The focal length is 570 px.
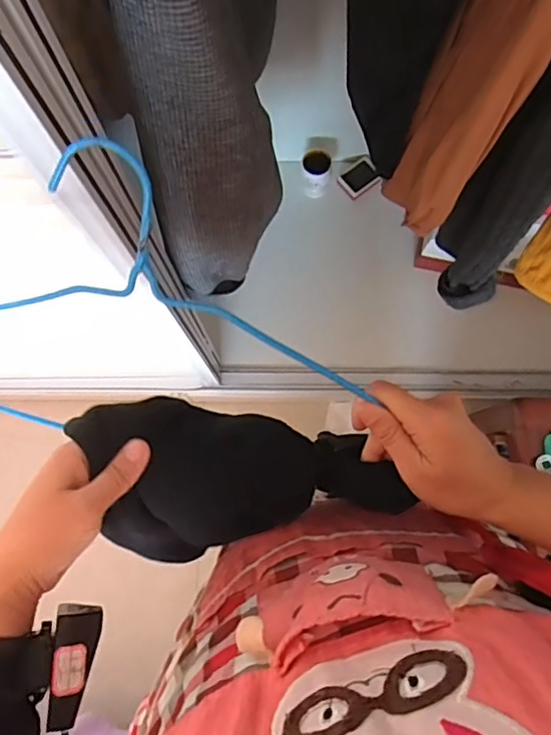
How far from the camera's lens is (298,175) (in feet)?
4.591

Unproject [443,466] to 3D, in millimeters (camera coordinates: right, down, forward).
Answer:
(111, 65, 377)

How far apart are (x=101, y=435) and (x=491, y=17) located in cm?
48.5

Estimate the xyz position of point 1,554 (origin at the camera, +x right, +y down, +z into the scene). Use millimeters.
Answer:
(-163, 111, 339)

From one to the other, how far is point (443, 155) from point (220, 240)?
27.6 centimetres

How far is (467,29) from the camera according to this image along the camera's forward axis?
1.787 ft

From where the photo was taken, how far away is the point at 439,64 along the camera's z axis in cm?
61.3

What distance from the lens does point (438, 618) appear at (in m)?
0.304

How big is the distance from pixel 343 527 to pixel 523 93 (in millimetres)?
428

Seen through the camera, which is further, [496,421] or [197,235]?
[496,421]

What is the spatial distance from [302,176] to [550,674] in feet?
4.264

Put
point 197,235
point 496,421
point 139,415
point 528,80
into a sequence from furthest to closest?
point 496,421, point 197,235, point 528,80, point 139,415

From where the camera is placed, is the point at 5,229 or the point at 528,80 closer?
the point at 528,80

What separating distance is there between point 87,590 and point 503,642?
4.265 ft

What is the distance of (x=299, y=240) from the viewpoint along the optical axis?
4.895 ft

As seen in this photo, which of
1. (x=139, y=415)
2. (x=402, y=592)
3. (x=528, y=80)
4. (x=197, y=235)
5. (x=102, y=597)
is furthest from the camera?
(x=102, y=597)

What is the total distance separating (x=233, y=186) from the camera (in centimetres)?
58.4

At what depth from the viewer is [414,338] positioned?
1482mm

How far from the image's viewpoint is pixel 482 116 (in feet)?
1.874

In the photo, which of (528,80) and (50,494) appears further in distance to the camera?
(528,80)

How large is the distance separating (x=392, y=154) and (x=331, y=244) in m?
0.690

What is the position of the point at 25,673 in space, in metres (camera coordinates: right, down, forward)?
(-0.150, 0.184, 0.341)

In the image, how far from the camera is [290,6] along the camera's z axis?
39.66 inches
